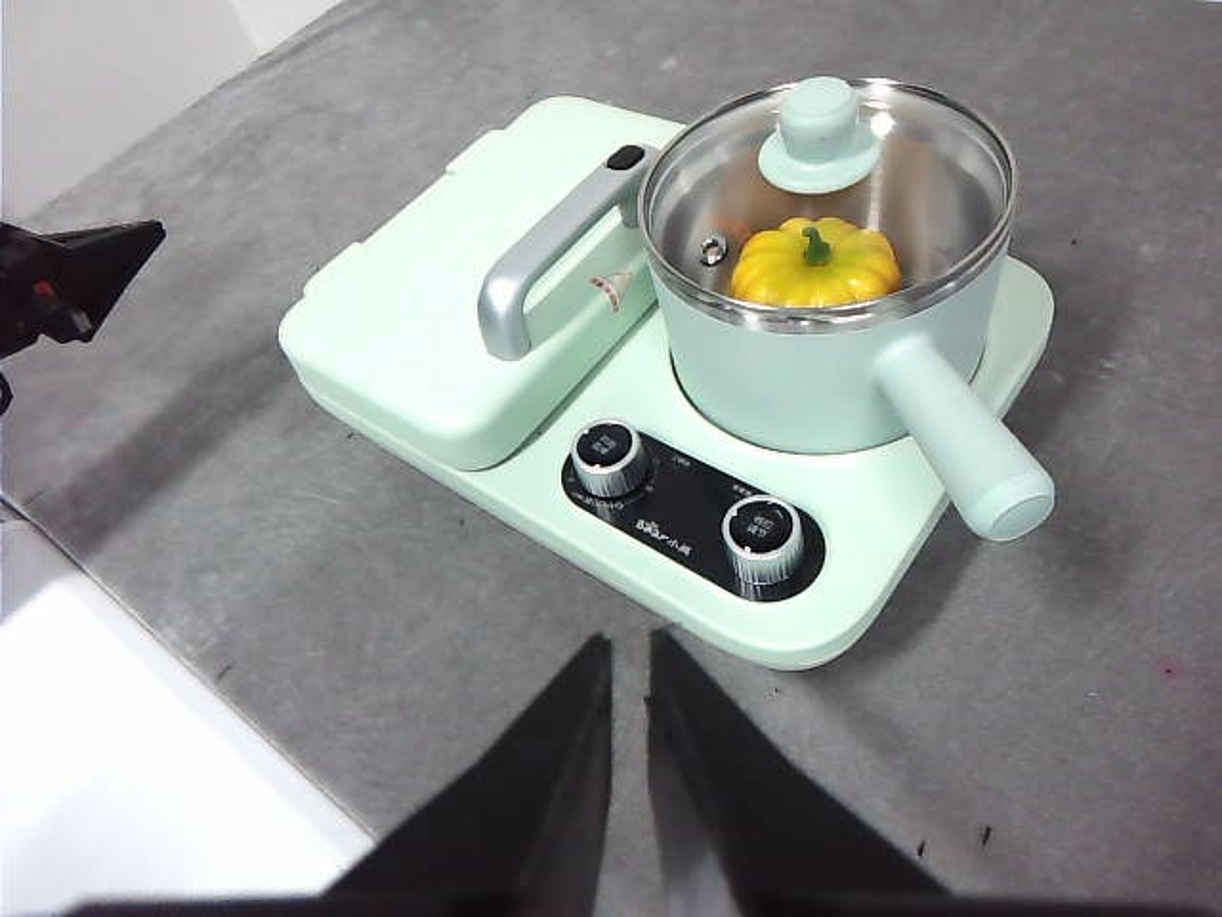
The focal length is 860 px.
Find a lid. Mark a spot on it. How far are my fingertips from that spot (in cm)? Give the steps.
Where the fingertips would meet: at (633, 662), depth ≈ 12.3 cm
Lid: at (909, 167), depth ≈ 37.8 cm
Ahead = object depth - fingertip depth = 37.8 - 12.3 = 25.5 cm
Right of the fingertips ≈ 12.3 cm
Down from the fingertips ≈ -15.6 cm
Total distance = √(ahead² + right² + down²) = √(25.5² + 12.3² + (-15.6)²) = 32.3 cm
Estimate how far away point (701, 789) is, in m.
0.080
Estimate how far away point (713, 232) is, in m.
0.398
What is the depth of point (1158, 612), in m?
0.380
